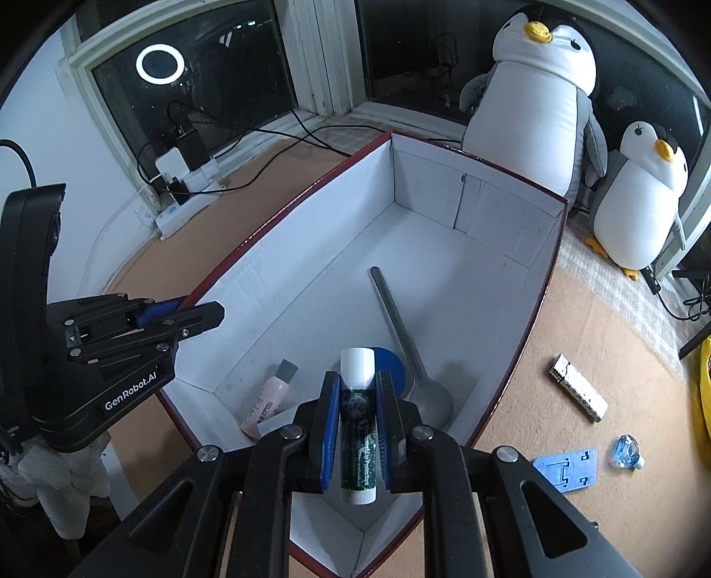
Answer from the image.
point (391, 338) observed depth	24.1 centimeters.
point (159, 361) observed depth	10.5 centimeters.
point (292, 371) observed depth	22.5 centimeters.
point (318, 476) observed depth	6.4 centimeters.
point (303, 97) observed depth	46.8 centimeters.
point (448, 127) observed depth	40.6 centimeters.
